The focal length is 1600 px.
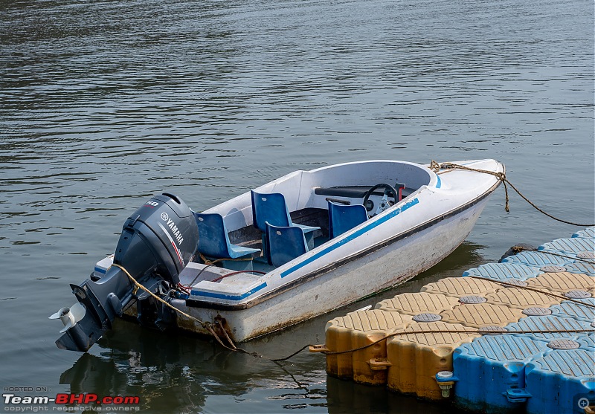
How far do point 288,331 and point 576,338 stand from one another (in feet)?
13.0

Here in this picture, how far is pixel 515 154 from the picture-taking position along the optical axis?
1128 inches

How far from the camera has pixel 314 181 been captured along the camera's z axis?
834 inches

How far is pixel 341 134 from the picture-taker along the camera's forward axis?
31.6 metres

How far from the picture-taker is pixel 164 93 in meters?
39.0

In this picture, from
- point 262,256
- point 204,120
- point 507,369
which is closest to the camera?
point 507,369

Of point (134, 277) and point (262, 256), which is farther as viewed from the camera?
point (262, 256)

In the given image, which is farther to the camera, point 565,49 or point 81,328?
point 565,49

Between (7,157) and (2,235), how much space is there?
7586mm

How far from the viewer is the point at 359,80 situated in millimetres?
40558

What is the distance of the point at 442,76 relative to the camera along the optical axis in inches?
1602

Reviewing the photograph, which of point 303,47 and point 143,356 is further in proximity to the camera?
point 303,47

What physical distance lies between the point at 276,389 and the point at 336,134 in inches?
699

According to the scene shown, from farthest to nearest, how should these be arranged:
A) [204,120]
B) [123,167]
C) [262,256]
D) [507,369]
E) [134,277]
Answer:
1. [204,120]
2. [123,167]
3. [262,256]
4. [134,277]
5. [507,369]

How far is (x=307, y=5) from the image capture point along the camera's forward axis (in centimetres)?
6756

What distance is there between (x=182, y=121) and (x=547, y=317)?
68.0 ft

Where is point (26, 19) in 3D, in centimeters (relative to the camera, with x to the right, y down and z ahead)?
(-1061, -734, 6254)

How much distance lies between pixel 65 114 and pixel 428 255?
57.2ft

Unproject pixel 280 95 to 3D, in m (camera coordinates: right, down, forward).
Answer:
(-0.40, -2.66, 38.14)

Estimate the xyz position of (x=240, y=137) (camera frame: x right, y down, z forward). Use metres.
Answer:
(-1.13, -1.39, 31.70)

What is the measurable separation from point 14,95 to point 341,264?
23280mm

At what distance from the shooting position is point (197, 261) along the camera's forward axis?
17.9m

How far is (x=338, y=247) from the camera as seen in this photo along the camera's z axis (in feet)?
54.9
